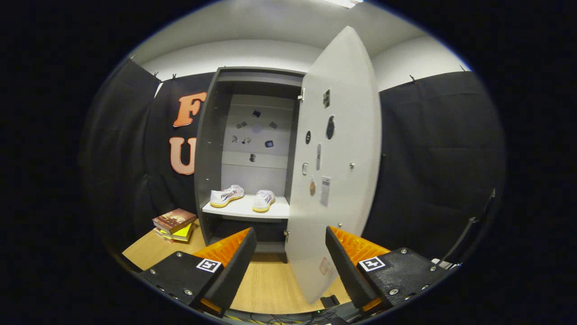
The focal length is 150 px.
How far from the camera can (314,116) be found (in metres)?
0.337

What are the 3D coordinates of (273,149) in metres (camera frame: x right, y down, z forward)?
(-0.094, -0.108, 0.733)

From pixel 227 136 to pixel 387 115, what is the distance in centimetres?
107.9

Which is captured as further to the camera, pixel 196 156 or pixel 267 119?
pixel 267 119

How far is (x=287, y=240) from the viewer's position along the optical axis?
50.1 centimetres

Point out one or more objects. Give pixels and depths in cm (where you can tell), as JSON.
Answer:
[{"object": "wooden floor", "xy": [265, 284]}, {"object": "small knob", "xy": [351, 165], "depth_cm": 19.4}, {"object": "dark grey shoe cabinet", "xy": [208, 149], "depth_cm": 48.5}]

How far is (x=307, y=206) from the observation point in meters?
0.343

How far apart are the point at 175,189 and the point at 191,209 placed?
0.191 metres

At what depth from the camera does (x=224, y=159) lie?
677 millimetres

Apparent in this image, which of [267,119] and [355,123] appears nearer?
[355,123]

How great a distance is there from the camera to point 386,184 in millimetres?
870

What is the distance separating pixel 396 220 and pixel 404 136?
639 mm

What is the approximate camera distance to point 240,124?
0.691 m

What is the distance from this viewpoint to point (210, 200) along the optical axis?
50.5 cm

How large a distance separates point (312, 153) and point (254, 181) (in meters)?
0.462

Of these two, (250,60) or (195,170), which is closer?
(195,170)

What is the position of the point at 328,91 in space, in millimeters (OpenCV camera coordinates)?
(76, -183, 264)

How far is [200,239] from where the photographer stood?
57.4 cm
